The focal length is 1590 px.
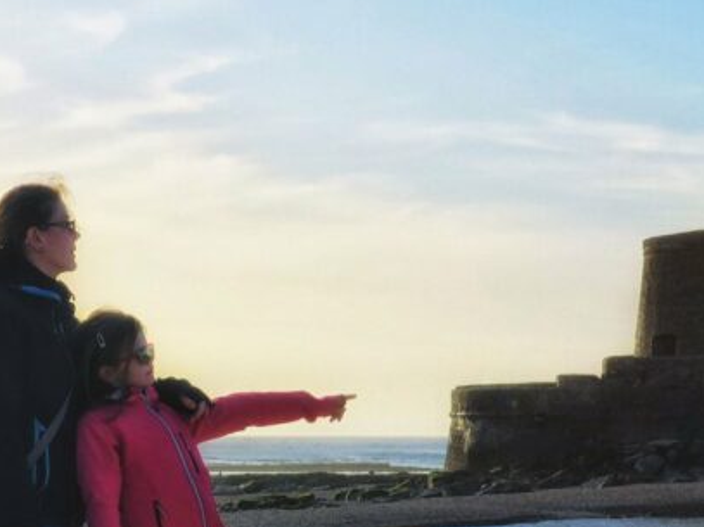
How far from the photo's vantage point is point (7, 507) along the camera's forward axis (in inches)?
165

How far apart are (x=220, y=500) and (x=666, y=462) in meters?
10.3

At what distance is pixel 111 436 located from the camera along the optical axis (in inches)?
179

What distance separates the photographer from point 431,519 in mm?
24084

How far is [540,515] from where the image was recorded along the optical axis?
25.5 m

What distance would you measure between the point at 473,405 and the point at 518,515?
58.6 feet

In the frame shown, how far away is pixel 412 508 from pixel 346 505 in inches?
112

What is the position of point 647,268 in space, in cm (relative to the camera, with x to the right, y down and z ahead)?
(861, 16, 4616)

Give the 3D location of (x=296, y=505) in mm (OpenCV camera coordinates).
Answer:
(-1069, 4677, 30451)

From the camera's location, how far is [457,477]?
38.8 m

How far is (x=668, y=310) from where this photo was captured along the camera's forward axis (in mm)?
45192

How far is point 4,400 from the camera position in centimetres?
424

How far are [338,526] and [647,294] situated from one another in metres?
25.8

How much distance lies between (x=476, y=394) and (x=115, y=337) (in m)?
39.0

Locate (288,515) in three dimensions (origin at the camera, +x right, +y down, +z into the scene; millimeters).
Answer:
(-993, 3918, 24455)

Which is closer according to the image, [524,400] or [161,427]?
[161,427]

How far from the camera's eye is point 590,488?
33.5 metres

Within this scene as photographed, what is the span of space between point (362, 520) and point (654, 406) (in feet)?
61.1

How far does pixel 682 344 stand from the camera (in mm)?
44589
